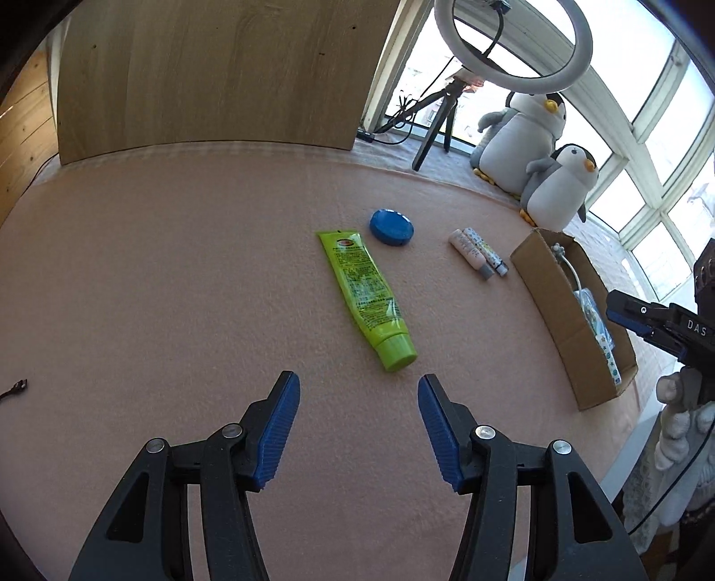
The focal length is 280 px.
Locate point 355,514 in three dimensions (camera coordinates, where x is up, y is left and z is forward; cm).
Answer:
(-14.2, 0.3, 14.8)

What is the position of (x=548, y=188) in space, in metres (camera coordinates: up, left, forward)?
(0.227, -0.369, 0.407)

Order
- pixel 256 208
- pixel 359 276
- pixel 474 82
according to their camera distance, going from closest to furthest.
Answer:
pixel 359 276
pixel 256 208
pixel 474 82

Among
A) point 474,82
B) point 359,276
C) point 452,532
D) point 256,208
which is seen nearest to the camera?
point 452,532

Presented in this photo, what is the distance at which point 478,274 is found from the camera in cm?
31.8

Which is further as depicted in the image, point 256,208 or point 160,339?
point 256,208

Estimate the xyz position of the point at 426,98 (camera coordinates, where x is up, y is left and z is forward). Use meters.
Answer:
(0.374, -0.123, 0.384)

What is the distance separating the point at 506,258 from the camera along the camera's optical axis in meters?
0.362

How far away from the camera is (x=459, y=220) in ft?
1.224

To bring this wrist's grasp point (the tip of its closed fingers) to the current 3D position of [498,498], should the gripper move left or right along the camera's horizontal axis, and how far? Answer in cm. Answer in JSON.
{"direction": "right", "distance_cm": 3.3}

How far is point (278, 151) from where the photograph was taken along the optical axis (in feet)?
1.122

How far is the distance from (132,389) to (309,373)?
5.46 inches

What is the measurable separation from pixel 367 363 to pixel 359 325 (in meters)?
0.031

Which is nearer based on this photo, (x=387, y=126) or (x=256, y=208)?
(x=256, y=208)

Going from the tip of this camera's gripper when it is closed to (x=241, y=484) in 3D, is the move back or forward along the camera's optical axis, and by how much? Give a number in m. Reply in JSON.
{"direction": "back", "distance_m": 0.070}

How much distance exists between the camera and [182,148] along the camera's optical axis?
297 mm

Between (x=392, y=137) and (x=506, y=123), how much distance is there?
257 millimetres

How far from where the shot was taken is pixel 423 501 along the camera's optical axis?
6.44 inches

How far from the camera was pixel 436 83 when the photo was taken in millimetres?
382

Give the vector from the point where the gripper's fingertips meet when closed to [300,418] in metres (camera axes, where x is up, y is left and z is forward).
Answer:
(-0.044, 0.040, 0.046)

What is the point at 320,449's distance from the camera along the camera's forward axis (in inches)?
6.63

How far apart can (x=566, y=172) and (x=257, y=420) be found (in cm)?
59.5

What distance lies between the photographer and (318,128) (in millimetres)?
356

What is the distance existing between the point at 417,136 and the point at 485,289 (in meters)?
0.408

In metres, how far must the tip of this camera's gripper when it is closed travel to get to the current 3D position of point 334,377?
0.074

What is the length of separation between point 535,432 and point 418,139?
58.4 centimetres
